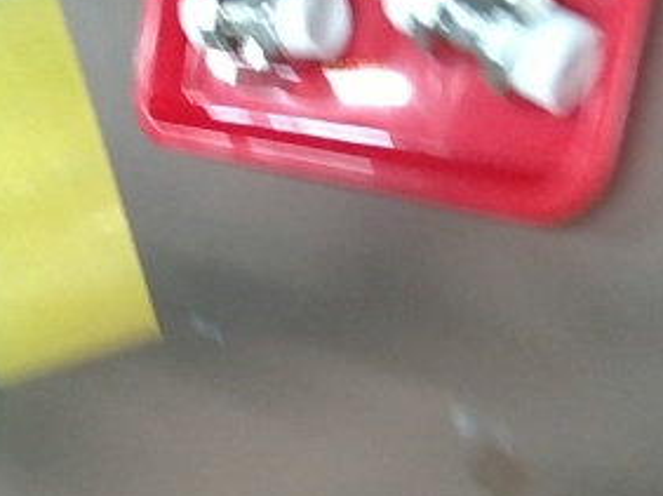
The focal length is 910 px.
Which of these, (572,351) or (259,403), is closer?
(572,351)

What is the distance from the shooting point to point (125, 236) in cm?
24.9

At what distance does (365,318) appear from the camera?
53.1 cm

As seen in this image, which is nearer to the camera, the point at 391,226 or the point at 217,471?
the point at 391,226

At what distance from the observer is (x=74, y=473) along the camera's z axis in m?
0.71

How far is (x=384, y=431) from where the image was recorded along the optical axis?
0.52m

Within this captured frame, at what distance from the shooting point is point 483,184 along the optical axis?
459mm

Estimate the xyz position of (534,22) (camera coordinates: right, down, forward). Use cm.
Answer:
(8.8, -9.9, 42.0)

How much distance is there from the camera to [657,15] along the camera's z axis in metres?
0.43

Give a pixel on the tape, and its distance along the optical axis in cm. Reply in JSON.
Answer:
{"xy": [17, 177], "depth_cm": 24.0}

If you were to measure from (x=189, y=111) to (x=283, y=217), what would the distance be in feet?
0.34

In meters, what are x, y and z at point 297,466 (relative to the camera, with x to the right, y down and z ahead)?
(-0.022, 0.136, 0.563)

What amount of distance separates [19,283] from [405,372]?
30.4 cm

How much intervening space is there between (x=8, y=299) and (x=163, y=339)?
39.9cm

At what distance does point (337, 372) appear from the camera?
0.54 metres

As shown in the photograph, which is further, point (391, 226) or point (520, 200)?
point (391, 226)

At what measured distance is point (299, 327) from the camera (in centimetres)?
56.1

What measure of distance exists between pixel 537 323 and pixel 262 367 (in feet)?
0.62
